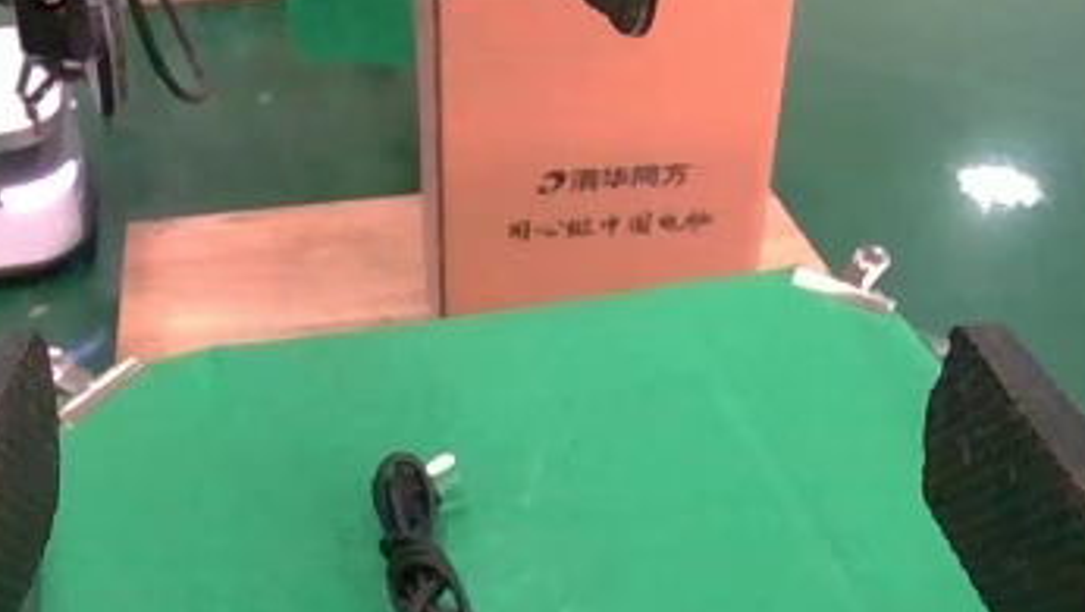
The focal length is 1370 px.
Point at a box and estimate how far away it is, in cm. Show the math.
Position in the image: (594, 130)
Edges: (421, 53), (788, 37)
Apparent size = sqrt((788 - 421)^2 + (53 - 37)^2) = 367 px
Actual size: about 44.2 cm
Depth = focal length * actual size / apparent size = 1370 * 44.2 / 367 = 165.0 cm
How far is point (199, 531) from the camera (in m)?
0.83
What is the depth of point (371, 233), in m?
2.44
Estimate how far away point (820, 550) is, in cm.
79.1
